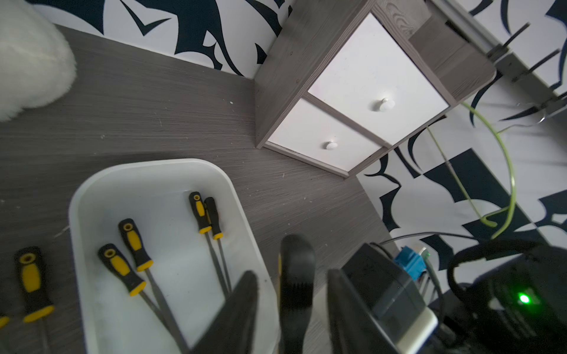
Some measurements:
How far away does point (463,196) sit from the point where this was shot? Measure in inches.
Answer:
~22.0 in.
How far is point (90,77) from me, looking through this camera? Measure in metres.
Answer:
~0.313 m.
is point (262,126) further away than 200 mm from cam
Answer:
Yes.
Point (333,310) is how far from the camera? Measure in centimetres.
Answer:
~8.0 cm.
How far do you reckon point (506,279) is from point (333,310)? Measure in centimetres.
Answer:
~11.1 cm.
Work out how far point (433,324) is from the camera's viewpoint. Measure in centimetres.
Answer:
~10.2 cm.
